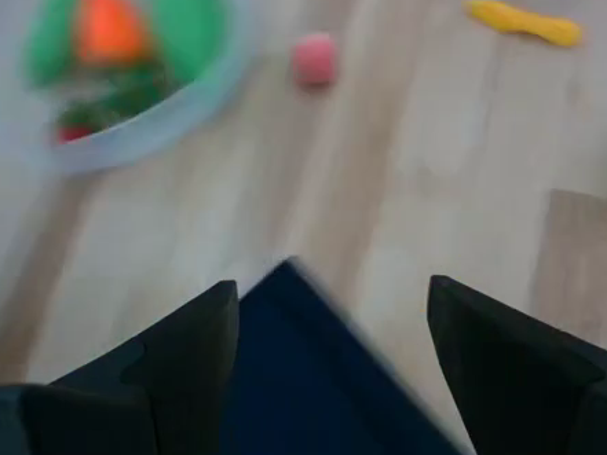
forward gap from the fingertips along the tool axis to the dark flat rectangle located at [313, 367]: 9.7 cm.
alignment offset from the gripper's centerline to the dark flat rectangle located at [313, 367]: 0.2 cm right and 9.7 cm down.
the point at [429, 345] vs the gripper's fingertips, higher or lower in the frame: Lower.
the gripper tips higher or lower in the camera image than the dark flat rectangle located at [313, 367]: Higher.
